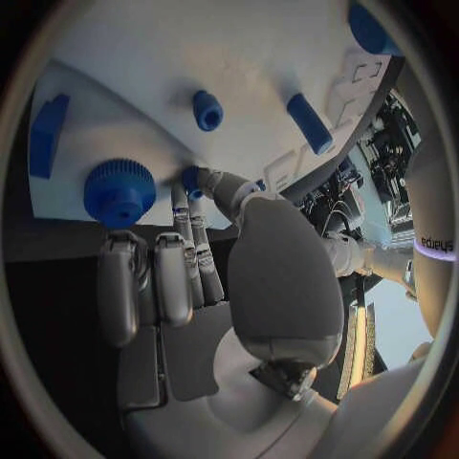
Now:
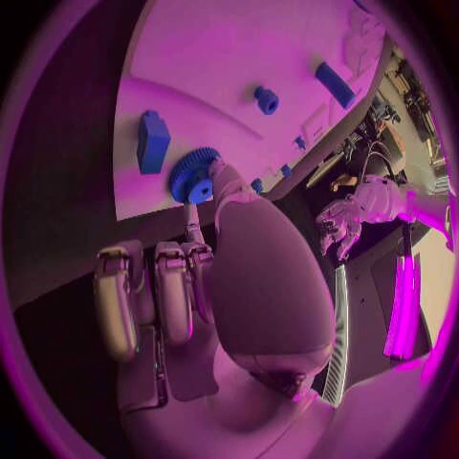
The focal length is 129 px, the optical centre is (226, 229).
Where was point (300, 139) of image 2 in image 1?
[262, 183]
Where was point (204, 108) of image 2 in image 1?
[125, 106]
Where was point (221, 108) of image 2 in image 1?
[144, 110]
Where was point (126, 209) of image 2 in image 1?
[41, 208]
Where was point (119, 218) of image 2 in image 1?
[35, 215]
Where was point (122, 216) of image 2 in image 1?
[39, 214]
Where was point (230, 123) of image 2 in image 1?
[164, 137]
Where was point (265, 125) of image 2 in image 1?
[213, 153]
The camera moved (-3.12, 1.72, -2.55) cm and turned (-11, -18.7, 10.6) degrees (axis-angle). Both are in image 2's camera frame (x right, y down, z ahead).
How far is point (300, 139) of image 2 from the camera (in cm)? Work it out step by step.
Match in image 1: (262, 183)
Lens distortion: too large to triangulate
Depth ≈ 18.5 cm
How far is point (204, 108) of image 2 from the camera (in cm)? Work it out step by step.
Match in image 1: (125, 106)
Lens distortion: too large to triangulate
Depth ≈ 7.5 cm
